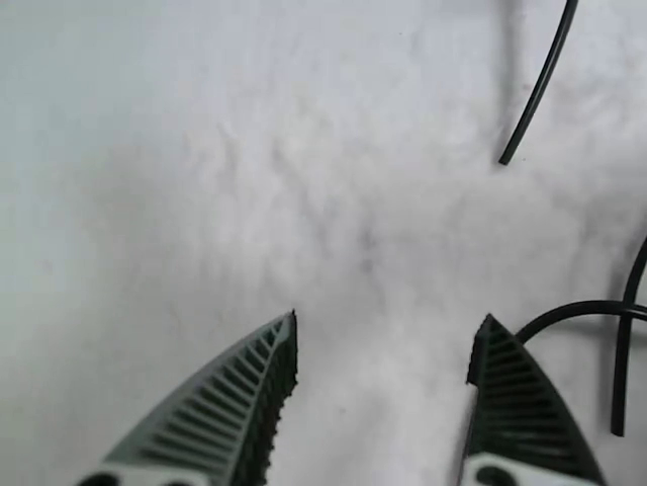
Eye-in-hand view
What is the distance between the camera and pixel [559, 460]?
Its depth is about 3.2 in.

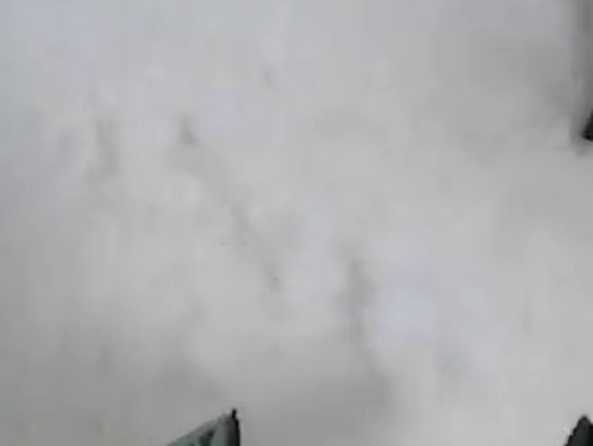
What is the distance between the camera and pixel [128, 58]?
Its depth is about 6.9 in.

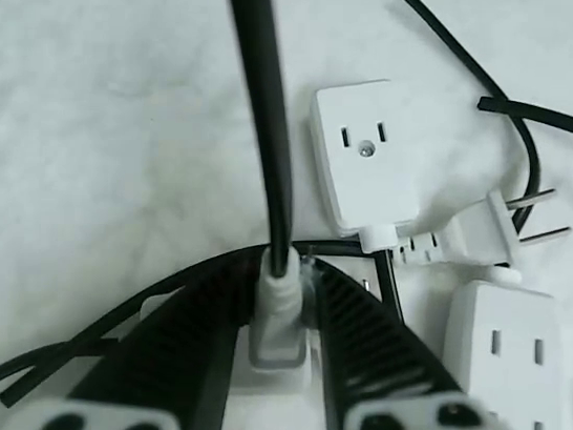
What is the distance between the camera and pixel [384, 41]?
Its depth is about 7.7 in.

